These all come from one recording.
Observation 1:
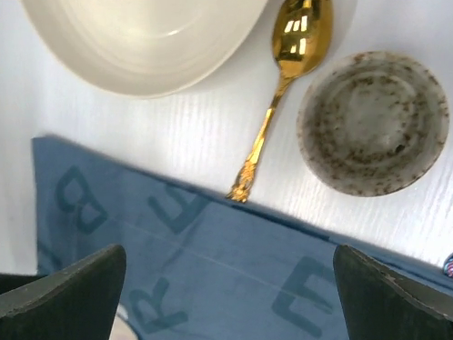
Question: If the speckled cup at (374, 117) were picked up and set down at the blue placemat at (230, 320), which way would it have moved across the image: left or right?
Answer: left

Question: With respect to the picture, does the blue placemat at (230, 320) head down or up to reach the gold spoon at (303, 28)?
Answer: up

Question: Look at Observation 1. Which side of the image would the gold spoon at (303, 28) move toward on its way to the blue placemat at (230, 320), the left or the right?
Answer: left

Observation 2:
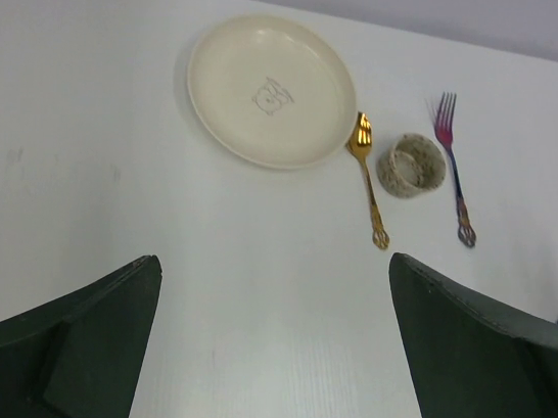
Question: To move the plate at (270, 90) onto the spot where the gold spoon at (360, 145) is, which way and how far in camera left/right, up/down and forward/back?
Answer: 4.2 inches right; 2.6 inches down; 0.1 inches back

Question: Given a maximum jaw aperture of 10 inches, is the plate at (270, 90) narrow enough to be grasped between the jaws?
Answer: yes

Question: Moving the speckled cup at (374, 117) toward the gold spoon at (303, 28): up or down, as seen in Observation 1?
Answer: up

